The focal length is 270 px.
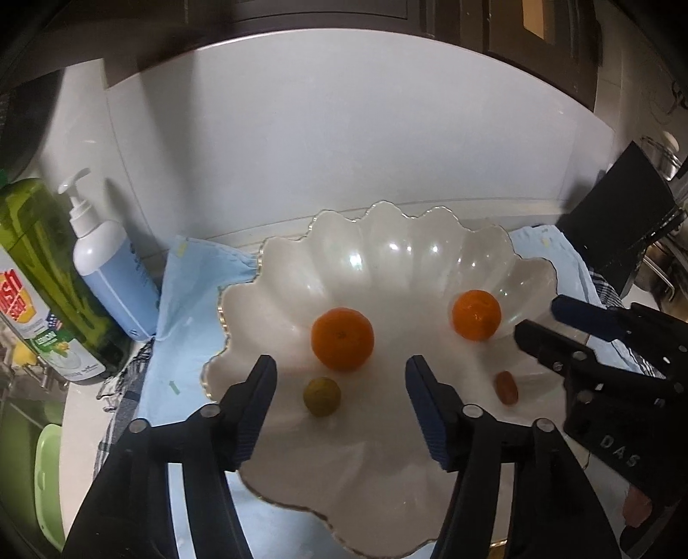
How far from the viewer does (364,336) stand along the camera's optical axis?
0.607 ft

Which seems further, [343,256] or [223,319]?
[343,256]

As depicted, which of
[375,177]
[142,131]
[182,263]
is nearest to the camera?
[142,131]

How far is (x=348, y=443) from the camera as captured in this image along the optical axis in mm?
155

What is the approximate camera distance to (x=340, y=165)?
22.6 cm

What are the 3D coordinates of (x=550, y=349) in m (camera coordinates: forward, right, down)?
(0.100, 0.105, 0.029)

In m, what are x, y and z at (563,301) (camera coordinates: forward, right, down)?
(0.131, 0.150, 0.006)

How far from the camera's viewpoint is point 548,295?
0.18m

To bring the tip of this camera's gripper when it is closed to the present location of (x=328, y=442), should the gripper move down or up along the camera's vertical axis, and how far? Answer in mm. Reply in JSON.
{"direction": "down", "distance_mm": 63}

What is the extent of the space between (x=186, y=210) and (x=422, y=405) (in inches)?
9.77

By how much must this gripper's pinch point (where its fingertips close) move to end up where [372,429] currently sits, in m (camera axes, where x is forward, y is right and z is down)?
(0.034, 0.022, 0.060)

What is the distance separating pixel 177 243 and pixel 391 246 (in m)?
0.21

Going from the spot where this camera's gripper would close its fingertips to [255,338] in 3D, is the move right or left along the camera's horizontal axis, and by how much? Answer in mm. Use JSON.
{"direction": "left", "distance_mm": 61}

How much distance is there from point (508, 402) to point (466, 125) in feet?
0.87

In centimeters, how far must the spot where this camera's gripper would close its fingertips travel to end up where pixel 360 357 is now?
5.8

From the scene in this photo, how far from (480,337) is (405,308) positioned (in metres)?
0.07

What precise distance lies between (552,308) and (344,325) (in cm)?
15.2

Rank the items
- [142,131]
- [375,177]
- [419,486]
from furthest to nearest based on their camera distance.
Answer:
[375,177] → [142,131] → [419,486]

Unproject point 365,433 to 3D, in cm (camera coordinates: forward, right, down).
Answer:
(16.3, 1.7, 9.7)

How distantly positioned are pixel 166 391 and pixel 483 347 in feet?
0.92

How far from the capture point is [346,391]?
18.5cm

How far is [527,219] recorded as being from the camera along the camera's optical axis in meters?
0.31

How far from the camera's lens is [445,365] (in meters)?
0.20

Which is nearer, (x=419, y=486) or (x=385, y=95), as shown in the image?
(x=419, y=486)

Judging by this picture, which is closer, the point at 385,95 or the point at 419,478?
the point at 419,478

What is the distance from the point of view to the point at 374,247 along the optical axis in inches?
9.98

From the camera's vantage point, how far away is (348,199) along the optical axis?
0.835ft
